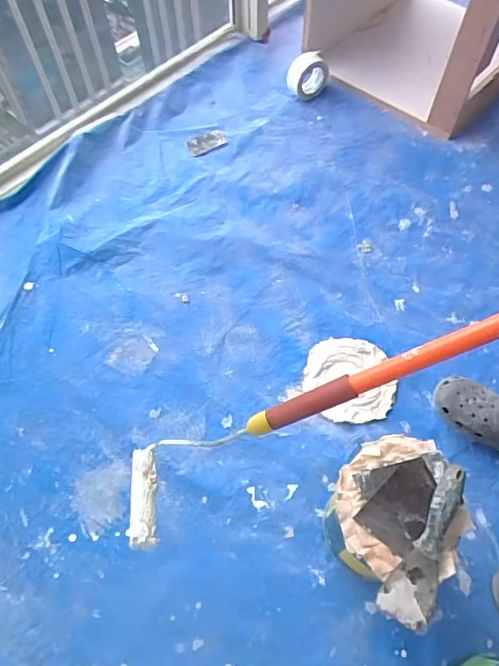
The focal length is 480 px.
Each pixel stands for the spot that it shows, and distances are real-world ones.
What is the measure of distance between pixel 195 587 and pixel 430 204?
97.3cm

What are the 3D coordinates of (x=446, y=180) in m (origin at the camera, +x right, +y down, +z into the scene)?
(0.493, -0.381, 1.194)

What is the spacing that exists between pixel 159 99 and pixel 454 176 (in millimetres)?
820

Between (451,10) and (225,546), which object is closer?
(225,546)

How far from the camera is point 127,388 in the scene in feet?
3.133

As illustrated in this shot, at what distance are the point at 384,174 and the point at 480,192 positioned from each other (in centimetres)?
23.3

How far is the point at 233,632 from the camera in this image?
747 mm

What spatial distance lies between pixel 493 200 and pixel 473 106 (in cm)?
29.2

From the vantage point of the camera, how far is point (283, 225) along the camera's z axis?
113.8 centimetres

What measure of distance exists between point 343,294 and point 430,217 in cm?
30.3

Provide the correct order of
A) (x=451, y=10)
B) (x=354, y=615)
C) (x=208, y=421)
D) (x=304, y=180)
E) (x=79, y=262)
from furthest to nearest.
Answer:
(x=451, y=10)
(x=304, y=180)
(x=79, y=262)
(x=208, y=421)
(x=354, y=615)

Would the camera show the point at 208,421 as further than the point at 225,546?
Yes

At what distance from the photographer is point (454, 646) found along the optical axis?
73.4cm

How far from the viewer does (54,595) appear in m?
0.773

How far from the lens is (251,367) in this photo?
38.28 inches

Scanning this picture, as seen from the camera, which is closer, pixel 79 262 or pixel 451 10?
pixel 79 262

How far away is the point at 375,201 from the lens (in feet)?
3.818

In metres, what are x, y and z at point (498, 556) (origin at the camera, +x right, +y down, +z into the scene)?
(0.409, 0.367, 0.779)

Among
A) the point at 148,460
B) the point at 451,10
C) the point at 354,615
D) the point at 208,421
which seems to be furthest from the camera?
the point at 451,10

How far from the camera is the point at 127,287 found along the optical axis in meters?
1.075

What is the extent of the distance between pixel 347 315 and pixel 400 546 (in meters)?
0.518

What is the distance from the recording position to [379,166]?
1227 millimetres

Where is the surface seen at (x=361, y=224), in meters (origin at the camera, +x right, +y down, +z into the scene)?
(0.267, -0.259, 1.137)
